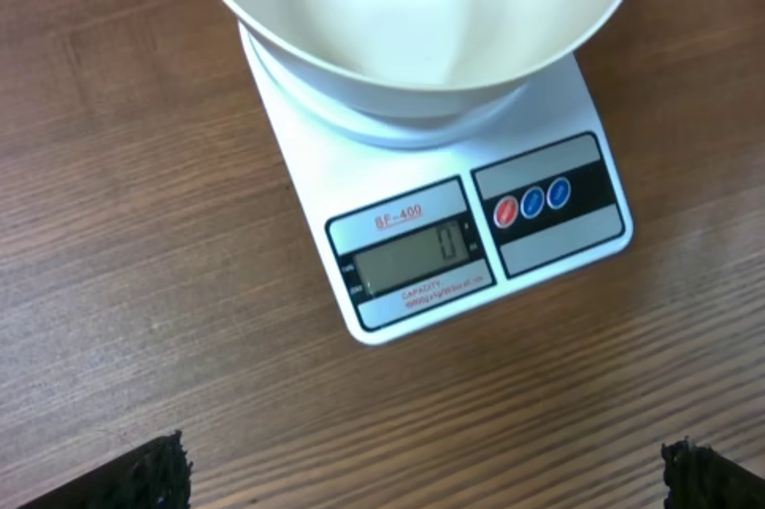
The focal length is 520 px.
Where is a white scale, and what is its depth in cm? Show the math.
Position in the image: (464, 206)
Edges: (297, 190), (585, 85)
Apparent size = √((585 − 297)² + (190 − 85)²) = 307 px
Actual size ≈ 15.0 cm
Depth = focal length × actual size ÷ apparent size = 520 × 15.0 ÷ 307 = 25.4 cm
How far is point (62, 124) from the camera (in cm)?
24.1
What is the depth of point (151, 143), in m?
0.247
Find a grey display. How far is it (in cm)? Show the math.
Position in the image: (397, 262)
Edges: (361, 276), (462, 238)
Apparent size = √((462 − 361)² + (276 − 238)²) = 108 px
Actual size ≈ 5.1 cm
Depth = focal length × actual size ÷ apparent size = 520 × 5.1 ÷ 108 = 24.6 cm
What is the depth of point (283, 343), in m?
0.248
